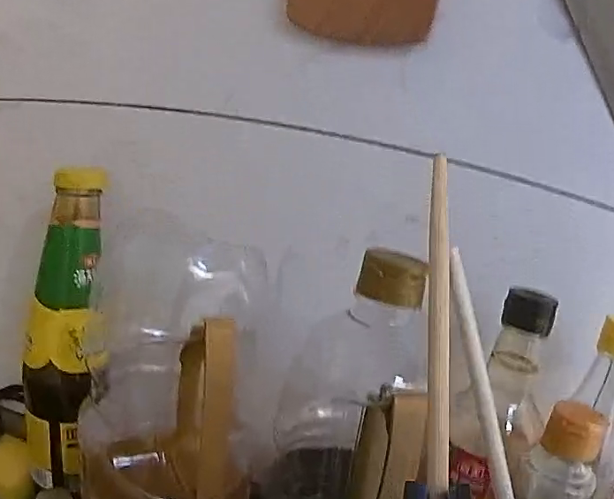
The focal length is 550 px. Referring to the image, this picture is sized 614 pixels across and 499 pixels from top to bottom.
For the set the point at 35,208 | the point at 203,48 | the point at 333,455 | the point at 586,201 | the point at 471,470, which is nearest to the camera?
the point at 333,455

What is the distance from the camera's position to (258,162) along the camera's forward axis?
372 millimetres

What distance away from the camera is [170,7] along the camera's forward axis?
1.205 feet

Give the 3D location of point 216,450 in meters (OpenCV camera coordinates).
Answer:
(-0.051, 0.104, 0.274)

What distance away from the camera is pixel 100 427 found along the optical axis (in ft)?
0.964

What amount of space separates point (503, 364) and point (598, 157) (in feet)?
0.514

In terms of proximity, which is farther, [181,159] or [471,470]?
[181,159]

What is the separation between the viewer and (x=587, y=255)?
1.105 ft

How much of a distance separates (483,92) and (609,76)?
0.087 meters

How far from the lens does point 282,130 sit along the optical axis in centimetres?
36.5

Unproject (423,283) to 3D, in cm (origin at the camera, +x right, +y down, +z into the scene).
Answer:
(5.9, 1.7, 27.2)

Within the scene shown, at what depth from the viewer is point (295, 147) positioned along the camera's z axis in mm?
365

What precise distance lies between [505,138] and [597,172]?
0.067 meters

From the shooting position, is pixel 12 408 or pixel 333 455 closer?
pixel 333 455

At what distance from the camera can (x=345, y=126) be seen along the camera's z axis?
0.357 metres

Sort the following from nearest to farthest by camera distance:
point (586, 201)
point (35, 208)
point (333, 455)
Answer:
1. point (333, 455)
2. point (586, 201)
3. point (35, 208)

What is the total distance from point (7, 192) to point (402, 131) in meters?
0.325

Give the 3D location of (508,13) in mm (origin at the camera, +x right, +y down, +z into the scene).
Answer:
(122, -164, 324)

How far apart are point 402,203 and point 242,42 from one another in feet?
0.524

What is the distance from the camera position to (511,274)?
34.9cm

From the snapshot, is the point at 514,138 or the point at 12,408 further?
the point at 12,408

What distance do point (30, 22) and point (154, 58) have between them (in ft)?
0.452

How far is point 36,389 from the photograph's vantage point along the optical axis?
344 mm
